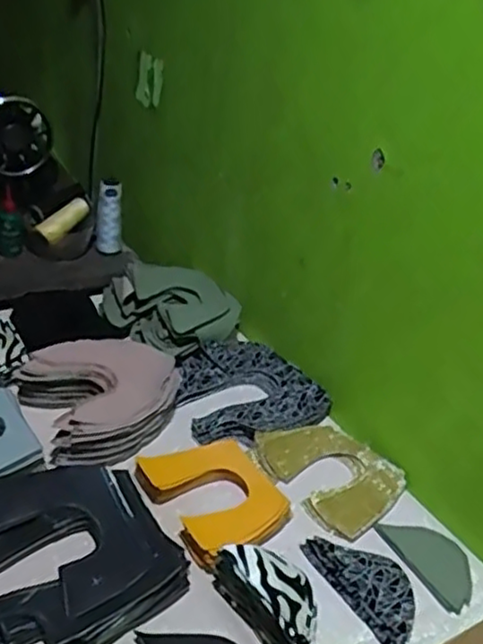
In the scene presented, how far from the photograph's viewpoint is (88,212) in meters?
1.198

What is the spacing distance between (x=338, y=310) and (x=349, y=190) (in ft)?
0.490

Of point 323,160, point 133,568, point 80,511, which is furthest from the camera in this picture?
point 323,160

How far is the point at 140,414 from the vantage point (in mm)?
802

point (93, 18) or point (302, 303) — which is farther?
point (93, 18)

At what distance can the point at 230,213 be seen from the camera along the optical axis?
1.063 m

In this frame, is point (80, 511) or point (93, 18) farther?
point (93, 18)

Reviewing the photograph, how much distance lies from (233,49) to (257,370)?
44.1 cm

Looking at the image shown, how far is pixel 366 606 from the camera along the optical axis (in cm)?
65.8

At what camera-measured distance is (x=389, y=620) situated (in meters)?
0.646

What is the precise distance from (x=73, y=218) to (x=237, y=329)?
0.375m

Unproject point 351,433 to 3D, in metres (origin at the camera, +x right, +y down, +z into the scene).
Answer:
(0.142, 0.146, 0.902)

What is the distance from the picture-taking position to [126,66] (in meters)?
1.226

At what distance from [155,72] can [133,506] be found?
742 millimetres

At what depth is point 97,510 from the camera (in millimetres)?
686

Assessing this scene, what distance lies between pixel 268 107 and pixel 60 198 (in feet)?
1.520

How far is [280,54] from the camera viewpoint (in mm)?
860

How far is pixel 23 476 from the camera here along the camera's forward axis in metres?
0.723

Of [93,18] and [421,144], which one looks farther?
[93,18]

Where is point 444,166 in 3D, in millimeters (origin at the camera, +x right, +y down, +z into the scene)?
(208, -159, 738)

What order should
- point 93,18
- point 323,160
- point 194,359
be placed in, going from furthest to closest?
point 93,18
point 194,359
point 323,160

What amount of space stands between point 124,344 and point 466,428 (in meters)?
0.430

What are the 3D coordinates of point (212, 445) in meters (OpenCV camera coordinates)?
(-0.034, 0.147, 0.815)
